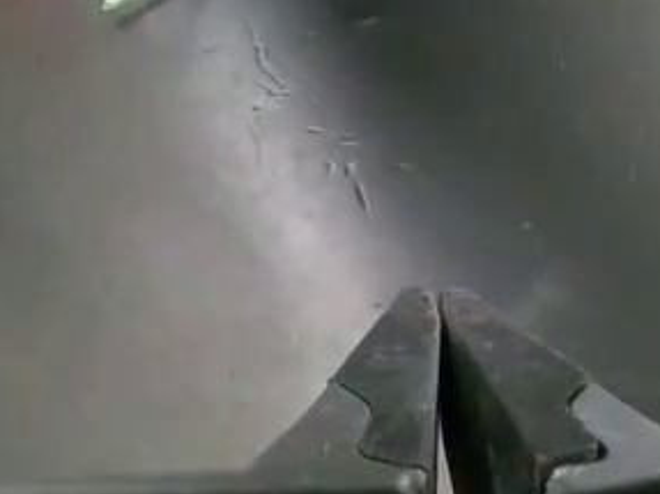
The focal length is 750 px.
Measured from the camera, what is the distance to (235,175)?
272 millimetres

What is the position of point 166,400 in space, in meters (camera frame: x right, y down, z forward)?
(-0.048, 0.046, 0.231)

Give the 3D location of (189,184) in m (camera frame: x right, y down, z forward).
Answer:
(-0.050, -0.023, 0.275)

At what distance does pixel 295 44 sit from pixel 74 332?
13.9 centimetres

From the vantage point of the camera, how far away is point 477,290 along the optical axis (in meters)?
0.222

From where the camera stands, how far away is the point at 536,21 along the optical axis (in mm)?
274

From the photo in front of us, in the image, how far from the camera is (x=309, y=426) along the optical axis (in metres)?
0.067

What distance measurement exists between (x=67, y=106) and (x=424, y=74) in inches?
5.97

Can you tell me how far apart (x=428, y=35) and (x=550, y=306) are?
0.125 m

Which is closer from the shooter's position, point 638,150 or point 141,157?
point 638,150

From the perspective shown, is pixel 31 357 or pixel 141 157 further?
pixel 141 157

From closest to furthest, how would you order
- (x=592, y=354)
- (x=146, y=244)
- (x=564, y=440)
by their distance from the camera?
1. (x=564, y=440)
2. (x=592, y=354)
3. (x=146, y=244)

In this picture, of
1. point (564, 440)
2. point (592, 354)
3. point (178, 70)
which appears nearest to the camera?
point (564, 440)

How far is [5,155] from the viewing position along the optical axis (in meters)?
0.311

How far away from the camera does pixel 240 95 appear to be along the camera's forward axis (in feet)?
0.963

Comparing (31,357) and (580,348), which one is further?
(31,357)

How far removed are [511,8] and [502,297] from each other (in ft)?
0.413

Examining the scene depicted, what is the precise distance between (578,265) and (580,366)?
0.104 ft

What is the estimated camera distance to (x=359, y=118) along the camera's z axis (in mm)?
270

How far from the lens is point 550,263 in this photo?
220 mm

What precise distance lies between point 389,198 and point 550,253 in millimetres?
56

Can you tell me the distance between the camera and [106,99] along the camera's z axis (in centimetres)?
31.4

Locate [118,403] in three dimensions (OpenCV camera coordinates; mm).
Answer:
(-64, 47, 235)
